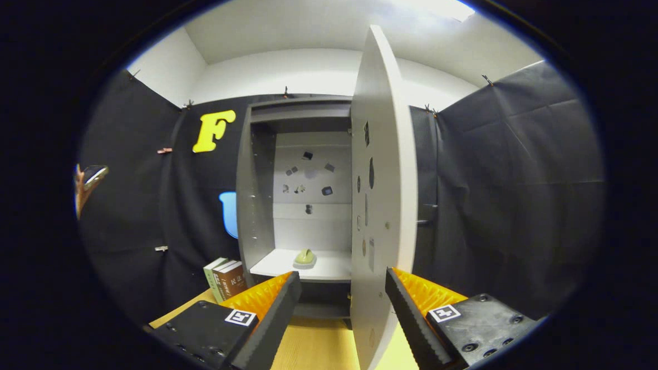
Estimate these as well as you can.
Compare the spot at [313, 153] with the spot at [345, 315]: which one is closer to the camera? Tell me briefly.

the spot at [345, 315]

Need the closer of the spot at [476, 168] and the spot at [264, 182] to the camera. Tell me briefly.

Closer: the spot at [264, 182]

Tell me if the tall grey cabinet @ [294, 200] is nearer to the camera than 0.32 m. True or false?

false

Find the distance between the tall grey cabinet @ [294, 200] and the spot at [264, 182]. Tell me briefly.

I'd say 0.163 m.

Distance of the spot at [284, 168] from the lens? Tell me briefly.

Close to 0.792 m.

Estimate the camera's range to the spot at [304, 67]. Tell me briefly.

It's about 1.127 m away.

